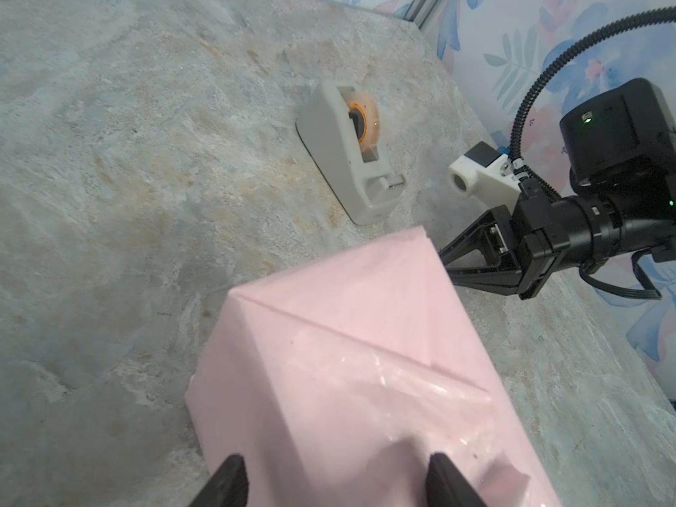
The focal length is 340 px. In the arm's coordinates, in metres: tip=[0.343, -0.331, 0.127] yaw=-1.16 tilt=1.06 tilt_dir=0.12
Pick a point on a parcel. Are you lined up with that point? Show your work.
Parcel: pixel (361, 386)
Spot straight below the gripper: (341, 465)
Gap right in the picture ~ -0.001 m
Gap up in the picture ~ 0.017 m
Picture right, in the arm's axes = (cos(yaw), sin(yaw)) = (cos(-1.16), sin(-1.16)) = (0.399, -0.917)
Picture up, in the arm's axes = (-sin(yaw), cos(yaw)) = (0.917, 0.399)
Move = gap right * picture right + gap up * picture up = -0.001 * (0.399, -0.917) + 0.017 * (0.917, 0.399) = (0.015, 0.008) m
New position = tip + move = (0.343, -0.331) + (0.015, 0.008) = (0.358, -0.323) m
Distance to move = sqrt(0.015**2 + 0.008**2) = 0.017 m
Lined up (within 0.02 m)? 0.017 < 0.02, so yes
